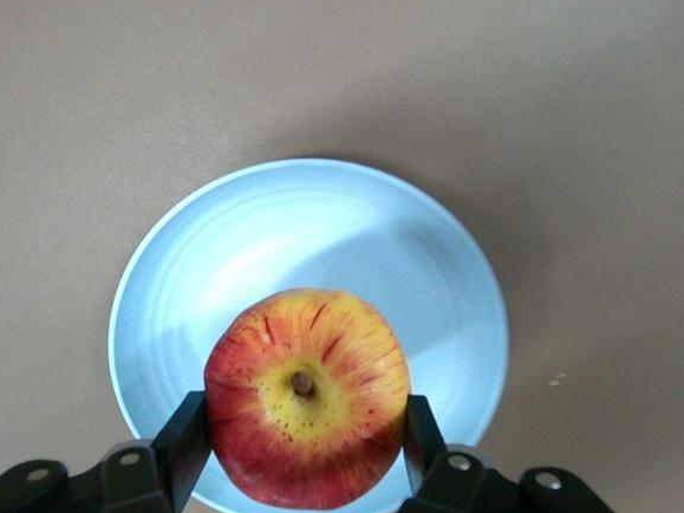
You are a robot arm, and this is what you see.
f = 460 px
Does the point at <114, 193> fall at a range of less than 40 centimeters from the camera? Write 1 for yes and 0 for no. 1
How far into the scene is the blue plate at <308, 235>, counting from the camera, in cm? About 23.7 centimeters.
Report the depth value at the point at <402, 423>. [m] About 0.146 meters.
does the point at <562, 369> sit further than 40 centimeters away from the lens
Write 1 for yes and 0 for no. 0
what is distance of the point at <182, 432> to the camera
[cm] About 12.7 centimeters.
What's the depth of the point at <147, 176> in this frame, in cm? About 23.1 centimeters.
